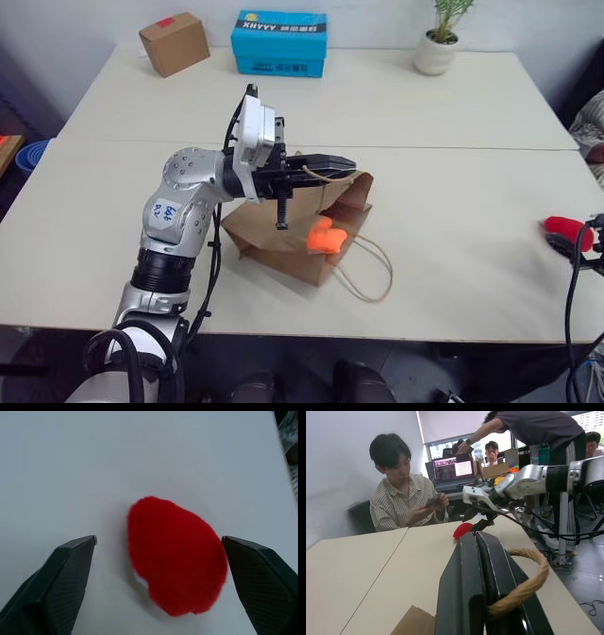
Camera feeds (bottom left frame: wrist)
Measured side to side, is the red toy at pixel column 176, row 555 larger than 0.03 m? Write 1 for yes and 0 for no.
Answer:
1
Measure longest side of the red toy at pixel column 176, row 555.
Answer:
0.076 m
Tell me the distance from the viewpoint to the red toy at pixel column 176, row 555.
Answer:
0.093 m
